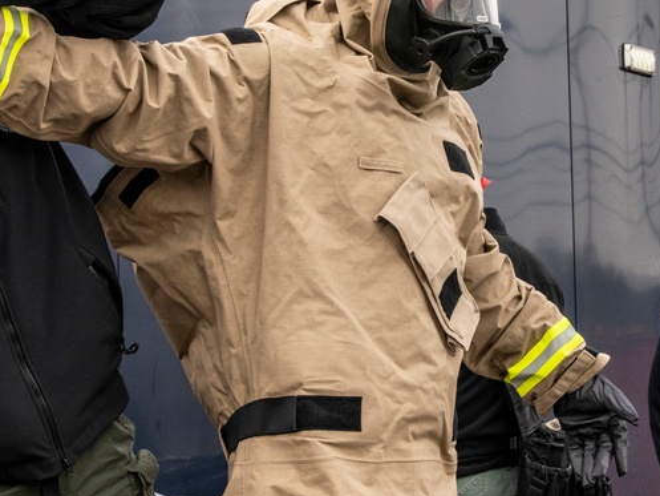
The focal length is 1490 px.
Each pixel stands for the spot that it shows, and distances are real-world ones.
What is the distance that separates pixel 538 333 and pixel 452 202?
0.49m

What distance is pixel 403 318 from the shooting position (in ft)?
9.03

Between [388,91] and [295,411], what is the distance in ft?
2.20

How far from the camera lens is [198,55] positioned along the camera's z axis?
268 cm

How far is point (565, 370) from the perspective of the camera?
3319 mm

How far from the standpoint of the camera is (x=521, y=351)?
3313 millimetres

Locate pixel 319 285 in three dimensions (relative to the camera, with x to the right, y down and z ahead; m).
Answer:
(-0.02, 0.07, 2.66)

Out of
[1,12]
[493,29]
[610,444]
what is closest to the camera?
[1,12]

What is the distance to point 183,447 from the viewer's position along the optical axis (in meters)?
4.20

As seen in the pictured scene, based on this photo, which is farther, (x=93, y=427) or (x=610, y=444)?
(x=610, y=444)

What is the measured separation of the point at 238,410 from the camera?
2.69 meters

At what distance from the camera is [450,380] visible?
2867mm

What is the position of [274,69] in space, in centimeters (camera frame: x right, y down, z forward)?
(-10, -33, 276)

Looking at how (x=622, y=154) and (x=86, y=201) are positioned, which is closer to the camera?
(x=86, y=201)

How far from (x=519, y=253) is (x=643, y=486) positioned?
1792 millimetres

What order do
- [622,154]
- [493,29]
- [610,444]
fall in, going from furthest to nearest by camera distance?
[622,154] → [610,444] → [493,29]

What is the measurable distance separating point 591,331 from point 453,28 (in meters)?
3.14

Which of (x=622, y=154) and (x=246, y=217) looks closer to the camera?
(x=246, y=217)

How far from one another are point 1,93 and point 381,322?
810 mm

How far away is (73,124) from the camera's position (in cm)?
249

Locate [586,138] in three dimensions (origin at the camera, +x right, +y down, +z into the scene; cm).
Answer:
(100, -42, 575)

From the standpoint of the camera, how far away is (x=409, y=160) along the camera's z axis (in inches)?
112

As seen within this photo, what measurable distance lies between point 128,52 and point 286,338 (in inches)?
22.4
